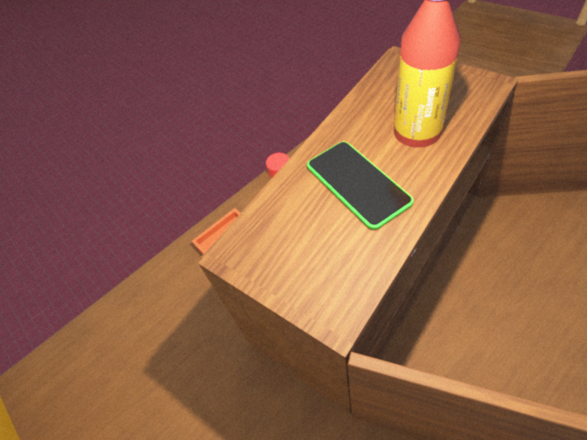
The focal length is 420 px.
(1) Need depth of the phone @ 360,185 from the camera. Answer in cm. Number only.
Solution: 55.2
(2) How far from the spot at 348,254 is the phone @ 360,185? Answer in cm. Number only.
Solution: 10.2
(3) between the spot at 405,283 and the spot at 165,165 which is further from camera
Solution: spot at 165,165
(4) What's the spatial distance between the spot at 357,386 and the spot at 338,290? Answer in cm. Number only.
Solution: 11.5
